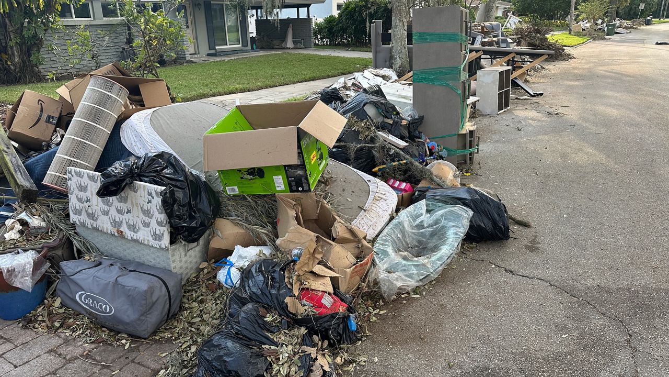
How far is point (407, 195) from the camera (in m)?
4.61
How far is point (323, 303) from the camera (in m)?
2.81
